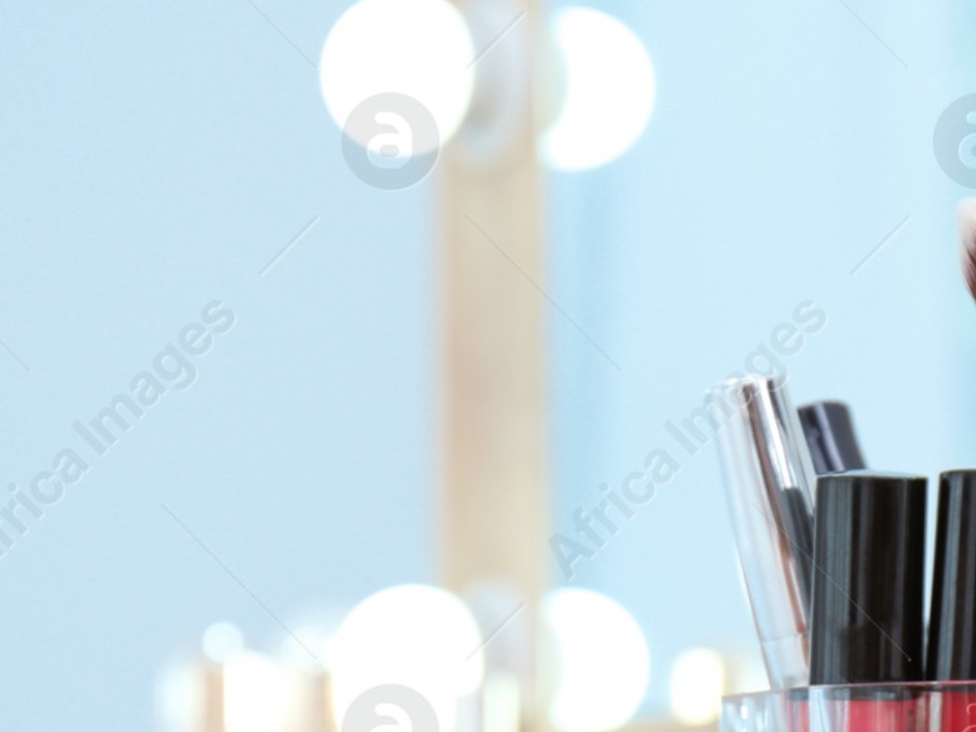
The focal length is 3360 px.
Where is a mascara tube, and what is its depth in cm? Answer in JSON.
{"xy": [769, 518], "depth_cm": 65.4}
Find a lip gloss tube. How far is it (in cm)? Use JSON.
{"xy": [972, 655], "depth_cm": 62.9}
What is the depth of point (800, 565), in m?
0.651
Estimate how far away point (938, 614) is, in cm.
63.2
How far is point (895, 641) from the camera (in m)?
0.628
